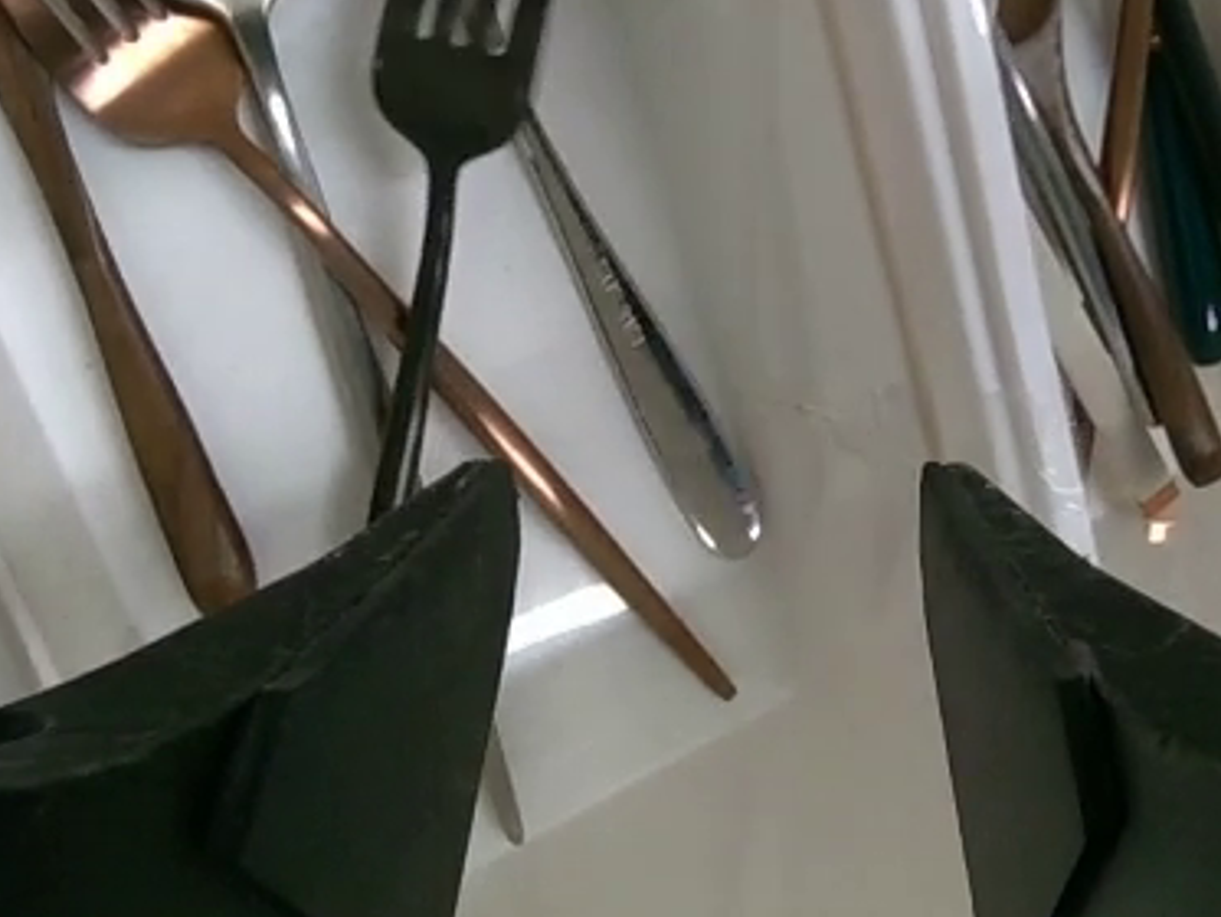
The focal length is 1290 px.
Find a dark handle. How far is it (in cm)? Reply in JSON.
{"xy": [1189, 240], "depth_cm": 31.2}
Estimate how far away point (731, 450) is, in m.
0.27
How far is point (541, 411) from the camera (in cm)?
25.5
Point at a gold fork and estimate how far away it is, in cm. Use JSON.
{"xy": [148, 70], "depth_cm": 20.8}
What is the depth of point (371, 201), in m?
0.23
